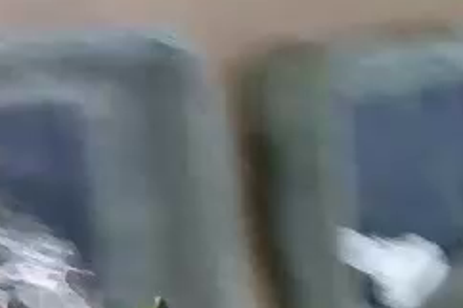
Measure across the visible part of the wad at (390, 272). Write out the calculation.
True size ≈ 6.1 cm
Edge pixels: (388, 307), (394, 238)
Apparent size = √((394 − 388)² + (307 − 238)²) = 69 px
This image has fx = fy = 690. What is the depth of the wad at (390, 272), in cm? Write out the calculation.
Distance from the camera = focal length × true size ÷ apparent size = 690 × 6.1 ÷ 69 = 61.0 cm
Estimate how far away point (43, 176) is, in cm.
36.8
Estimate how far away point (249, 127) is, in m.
0.50
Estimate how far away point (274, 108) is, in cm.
48.1
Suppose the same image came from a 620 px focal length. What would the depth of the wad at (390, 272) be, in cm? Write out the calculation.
Distance from the camera = focal length × true size ÷ apparent size = 620 × 6.1 ÷ 69 = 54.8 cm
